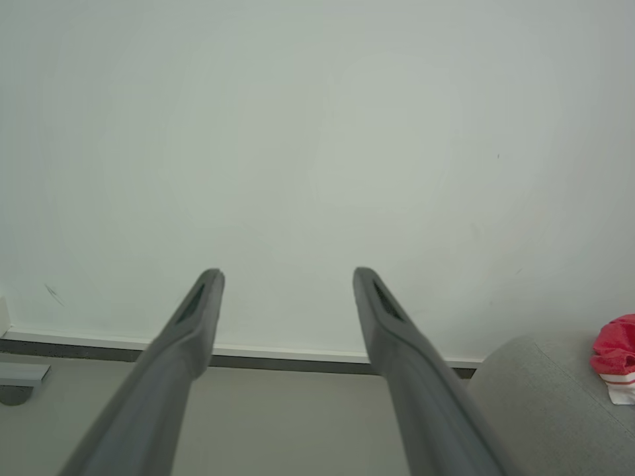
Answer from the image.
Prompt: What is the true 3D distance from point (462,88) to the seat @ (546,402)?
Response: 54.5 cm

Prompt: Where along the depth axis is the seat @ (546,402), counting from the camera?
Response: 50.8 cm

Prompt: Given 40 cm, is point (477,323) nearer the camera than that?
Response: no

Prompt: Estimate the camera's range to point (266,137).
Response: 58.5 cm

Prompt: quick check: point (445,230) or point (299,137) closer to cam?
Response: point (299,137)

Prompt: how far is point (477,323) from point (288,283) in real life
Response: 51.3 cm

